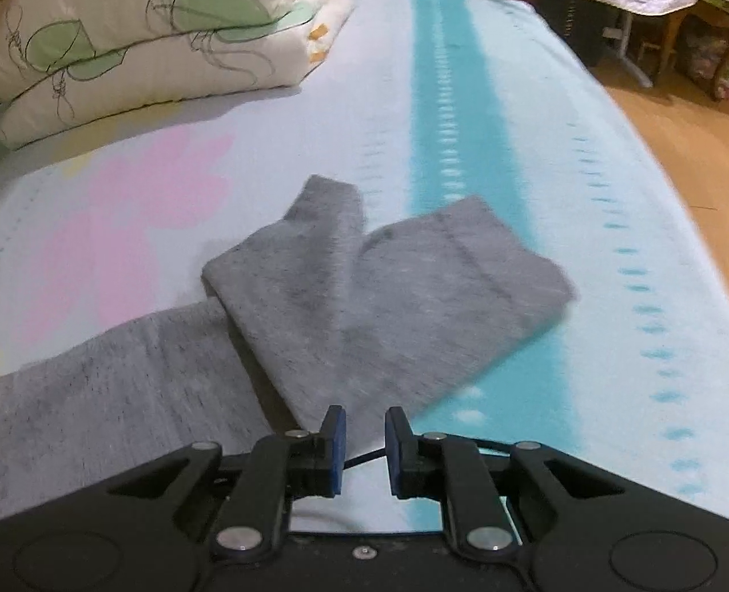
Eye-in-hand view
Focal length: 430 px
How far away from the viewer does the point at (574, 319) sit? 27.6 centimetres
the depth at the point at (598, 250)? 30.9 centimetres
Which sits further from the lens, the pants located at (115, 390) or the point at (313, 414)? the pants located at (115, 390)
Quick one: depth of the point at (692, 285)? 28.0 centimetres
